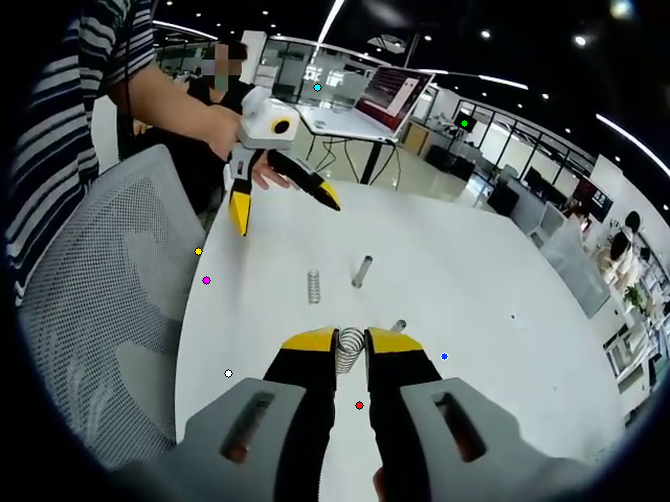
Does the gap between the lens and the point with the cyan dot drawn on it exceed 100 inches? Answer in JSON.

{"result": true}

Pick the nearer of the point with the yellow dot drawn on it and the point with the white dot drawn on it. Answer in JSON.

{"result": "point with the white dot drawn on it"}

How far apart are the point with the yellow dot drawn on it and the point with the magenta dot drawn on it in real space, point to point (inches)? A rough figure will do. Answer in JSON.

{"result_in": 3}

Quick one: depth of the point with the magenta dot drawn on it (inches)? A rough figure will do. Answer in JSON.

{"result_in": 11}

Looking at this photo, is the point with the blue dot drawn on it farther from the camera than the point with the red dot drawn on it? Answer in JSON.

{"result": true}

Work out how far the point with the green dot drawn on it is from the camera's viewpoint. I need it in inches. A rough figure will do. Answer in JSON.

{"result_in": 159}

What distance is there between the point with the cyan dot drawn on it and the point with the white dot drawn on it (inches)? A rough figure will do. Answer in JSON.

{"result_in": 210}

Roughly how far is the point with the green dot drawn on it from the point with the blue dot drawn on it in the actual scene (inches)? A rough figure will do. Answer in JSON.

{"result_in": 213}

